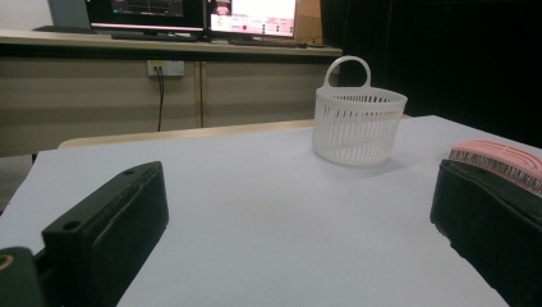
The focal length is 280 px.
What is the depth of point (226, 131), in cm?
58.8
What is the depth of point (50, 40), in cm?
113.1
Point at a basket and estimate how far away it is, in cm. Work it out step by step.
Pixel: (358, 111)
Endpoints: (315, 100), (397, 125)
Size in pixels = √((397 - 315)² + (125 - 100)²) = 86 px
Physical size ≈ 11.9 cm
Distance from the camera = focal length · physical size / size in pixels = 280 · 11.9 / 86 = 38.7 cm
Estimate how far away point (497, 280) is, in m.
0.069
